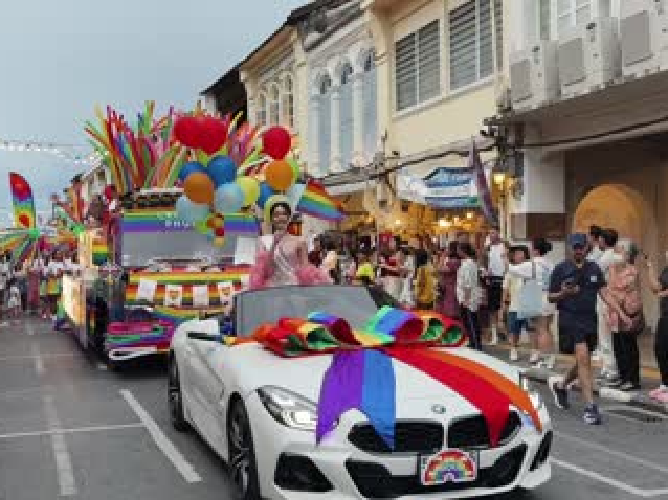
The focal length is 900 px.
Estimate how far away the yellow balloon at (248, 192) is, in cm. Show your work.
Edges: (248, 176), (248, 206)
Real span ≈ 37.0 cm
Apparent span = 206 - 176 = 30 px
Depth = focal length · real span / apparent span = 900 · 37.0 / 30 = 1110.0 cm
